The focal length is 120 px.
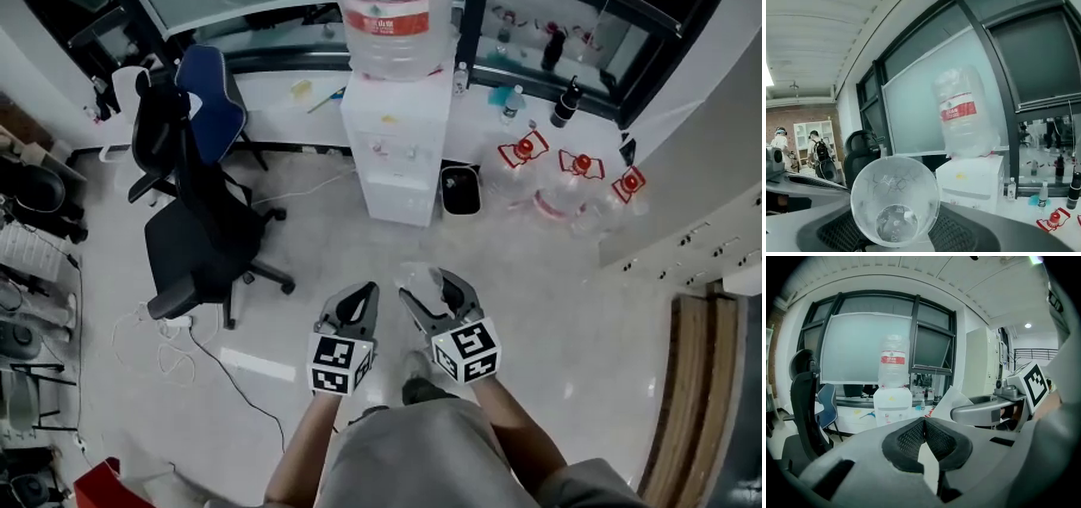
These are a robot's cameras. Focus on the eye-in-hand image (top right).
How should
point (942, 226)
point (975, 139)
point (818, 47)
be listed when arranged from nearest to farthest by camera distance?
point (942, 226), point (975, 139), point (818, 47)

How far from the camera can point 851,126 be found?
2380 mm

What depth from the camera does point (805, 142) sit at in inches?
79.74

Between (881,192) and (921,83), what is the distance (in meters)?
1.568

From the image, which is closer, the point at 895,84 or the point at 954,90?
the point at 954,90

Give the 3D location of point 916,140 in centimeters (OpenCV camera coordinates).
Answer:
(-9.5, 20.0, 164.4)

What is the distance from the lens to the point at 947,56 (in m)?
1.269

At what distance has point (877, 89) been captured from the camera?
1995 millimetres

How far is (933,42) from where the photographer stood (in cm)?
139.7

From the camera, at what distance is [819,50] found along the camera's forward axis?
147.0 centimetres

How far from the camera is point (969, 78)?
54.0 cm

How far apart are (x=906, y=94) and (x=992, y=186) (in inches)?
61.13

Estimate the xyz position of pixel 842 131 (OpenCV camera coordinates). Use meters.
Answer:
(-2.276, 0.104, 2.835)

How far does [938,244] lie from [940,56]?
1.558 meters

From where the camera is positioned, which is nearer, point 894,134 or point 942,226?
point 942,226

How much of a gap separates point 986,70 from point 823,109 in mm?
3727

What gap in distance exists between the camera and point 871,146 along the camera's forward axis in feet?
2.408

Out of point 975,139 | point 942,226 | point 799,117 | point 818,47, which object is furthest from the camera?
point 799,117

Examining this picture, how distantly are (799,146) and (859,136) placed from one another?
9.423ft

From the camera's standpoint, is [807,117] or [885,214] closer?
[885,214]

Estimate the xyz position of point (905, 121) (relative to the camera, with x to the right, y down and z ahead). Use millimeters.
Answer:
(-265, -68, 1758)

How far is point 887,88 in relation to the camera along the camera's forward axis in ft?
6.544

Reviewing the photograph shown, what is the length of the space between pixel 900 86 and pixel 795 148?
3.005 meters
